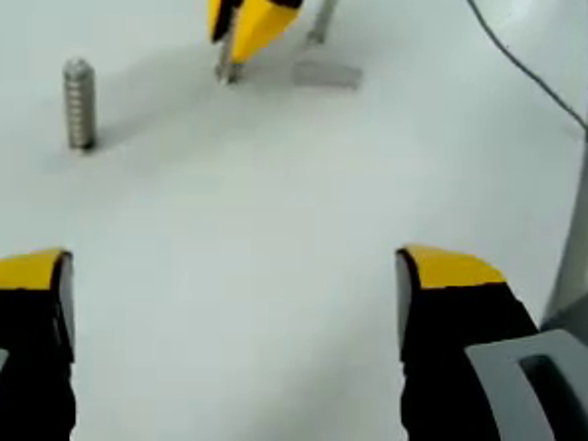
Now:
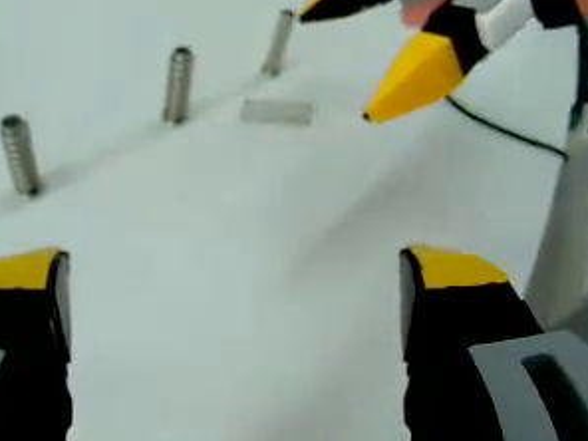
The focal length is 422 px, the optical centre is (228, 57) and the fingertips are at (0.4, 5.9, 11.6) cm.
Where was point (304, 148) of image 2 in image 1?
[356, 112]
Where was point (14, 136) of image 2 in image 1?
[79, 82]
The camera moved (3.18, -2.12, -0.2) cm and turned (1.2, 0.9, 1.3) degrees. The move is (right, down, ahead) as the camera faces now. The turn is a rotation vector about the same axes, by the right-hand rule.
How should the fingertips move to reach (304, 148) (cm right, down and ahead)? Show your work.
In image 1: (356, 112)
Lens distortion: small
With the camera's turn undone = (356, 112) rotated by (-1.2, -0.9, -1.3) degrees = (350, 118)
Shift in x = 350 - 304 = 46 px
Pixels from centre = 350 - 228 = 122 px
Depth = (focal length * move right - pixels from centre * move ahead) / shift = (422 * 3.18 - 122 * (-0.2)) / 46 = (1341.96 - (-24.4)) / 46 = 1366.36 / 46 = 29.7 cm
Right of the camera: about 5.5 cm
Down from the camera: about 6.6 cm
From the fingertips = (right, down, depth) - fingertips = (5.5, 6.6, 29.7) - (0.4, 5.9, 11.6) = (5.1, 0.7, 18.1) cm
Would closing now pinch that exact spot? no
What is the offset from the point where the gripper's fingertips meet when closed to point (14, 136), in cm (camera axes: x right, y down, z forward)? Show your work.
In image 1: (79, 82)
Lens distortion: too large to triangulate
Estimated depth: about 18.6 cm
Right of the camera: about -10.5 cm
Down from the camera: about 3.9 cm
From the fingertips = (right, down, depth) - fingertips = (-10.5, 3.9, 18.6) - (0.4, 5.9, 11.6) = (-10.9, -2.0, 7.0) cm
Would closing now pinch that exact spot? no
